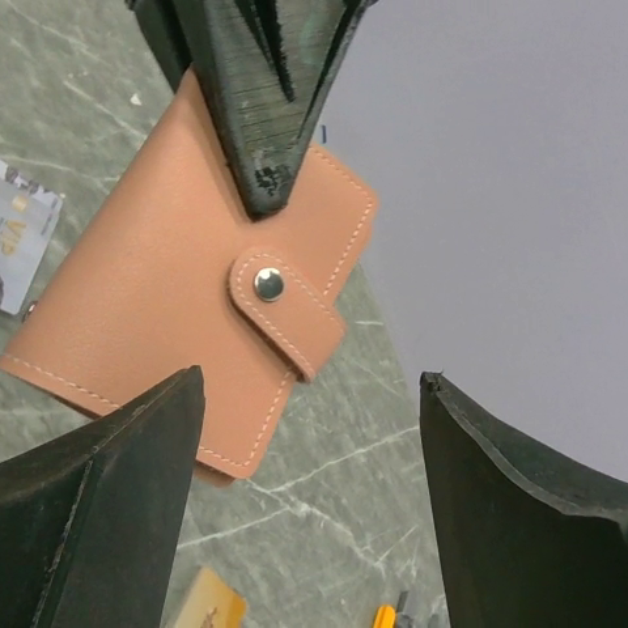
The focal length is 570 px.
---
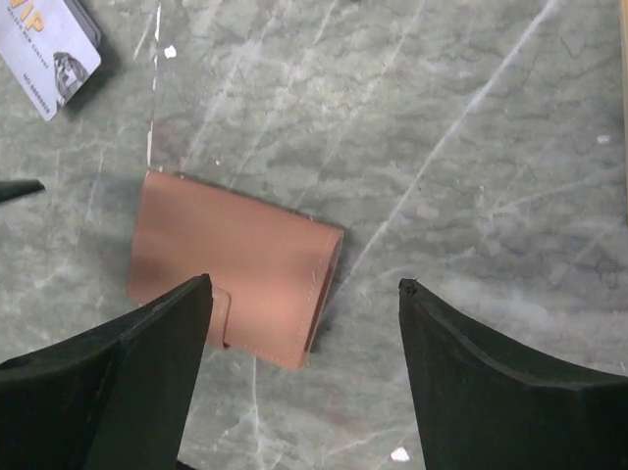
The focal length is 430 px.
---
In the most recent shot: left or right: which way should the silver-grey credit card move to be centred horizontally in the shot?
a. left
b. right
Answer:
b.
